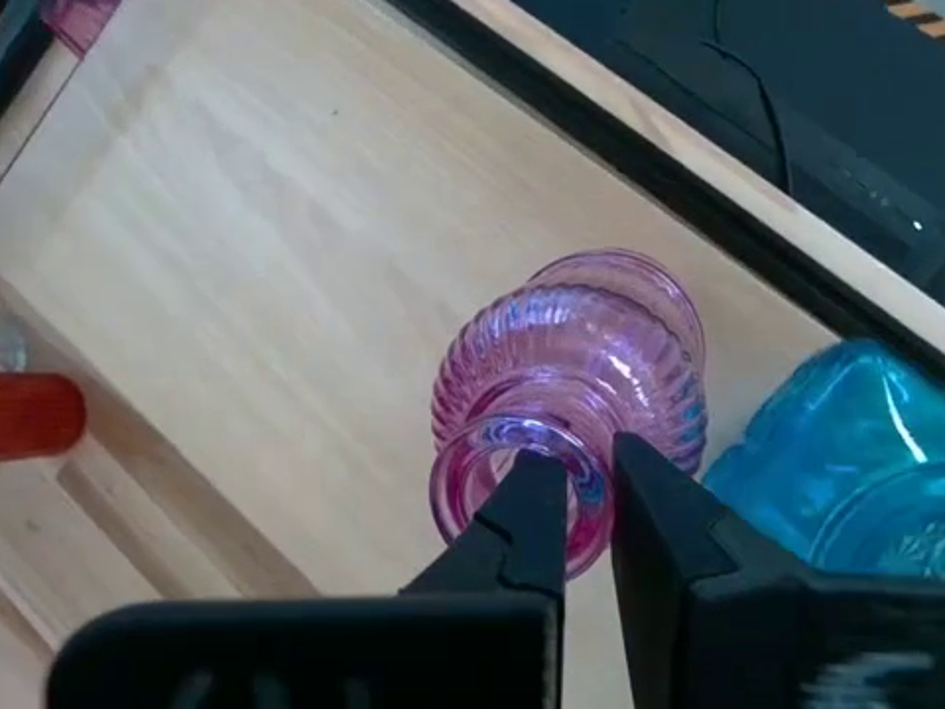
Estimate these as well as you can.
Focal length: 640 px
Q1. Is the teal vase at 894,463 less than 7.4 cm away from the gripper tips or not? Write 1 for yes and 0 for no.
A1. 1

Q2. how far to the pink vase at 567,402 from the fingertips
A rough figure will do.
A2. 1 cm

